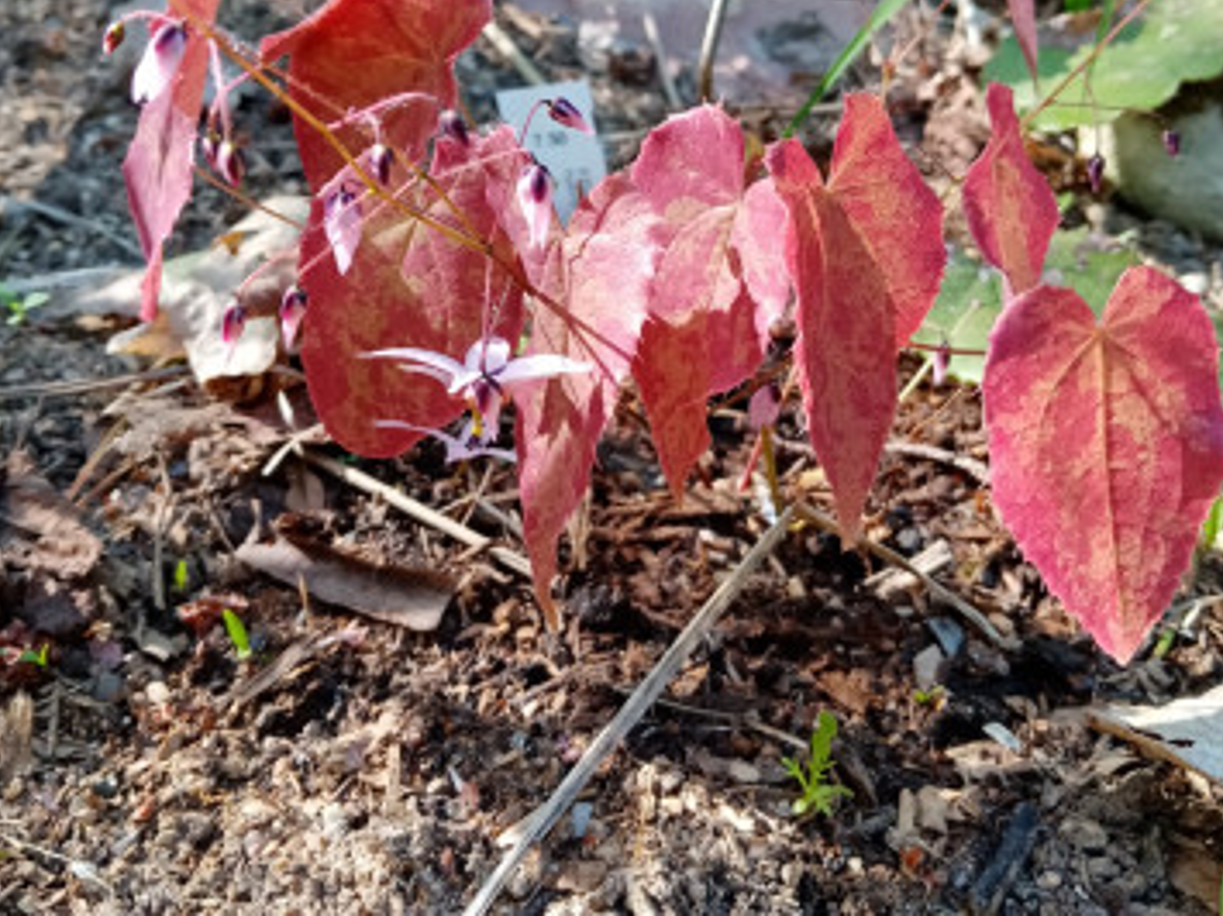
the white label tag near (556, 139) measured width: 0.018 meters
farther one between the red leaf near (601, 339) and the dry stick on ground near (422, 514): The dry stick on ground
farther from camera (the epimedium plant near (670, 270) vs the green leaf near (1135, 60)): The green leaf
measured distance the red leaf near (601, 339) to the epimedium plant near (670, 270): 0.026 meters
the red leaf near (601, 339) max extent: 0.087 meters
